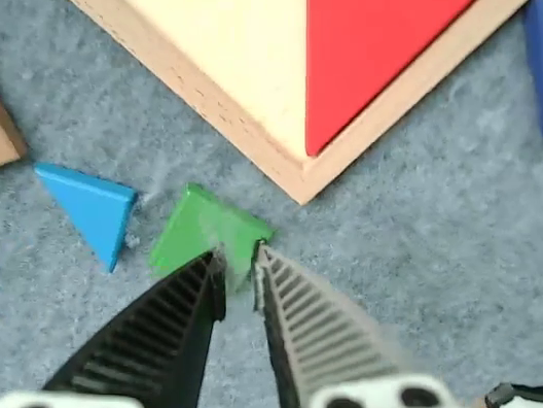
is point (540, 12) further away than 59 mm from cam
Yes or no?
yes

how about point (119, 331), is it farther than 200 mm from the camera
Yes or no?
no

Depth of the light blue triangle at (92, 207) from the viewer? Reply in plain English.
Looks like 164 mm.

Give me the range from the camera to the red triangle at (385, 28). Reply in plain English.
Estimated at 138 mm.

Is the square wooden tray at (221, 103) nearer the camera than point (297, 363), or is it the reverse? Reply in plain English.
Point (297, 363) is in front.

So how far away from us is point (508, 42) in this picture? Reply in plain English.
It's 151 mm away.

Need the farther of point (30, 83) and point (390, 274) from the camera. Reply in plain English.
That would be point (390, 274).

